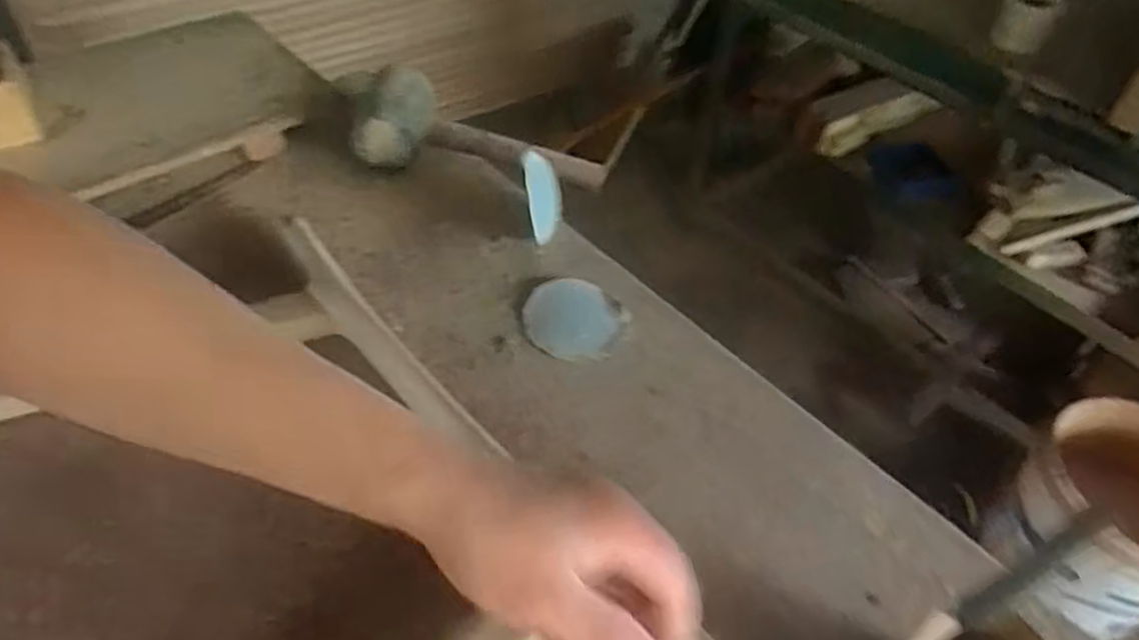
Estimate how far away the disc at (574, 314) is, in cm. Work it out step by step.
Edges: (520, 319), (629, 319)
Actual size ≈ 12.1 cm
Size in the image = 629 - 520 = 109 px
Focal length ≈ 740 px
Depth = focal length · actual size / size in the image = 740 · 12.1 / 109 = 82.1 cm
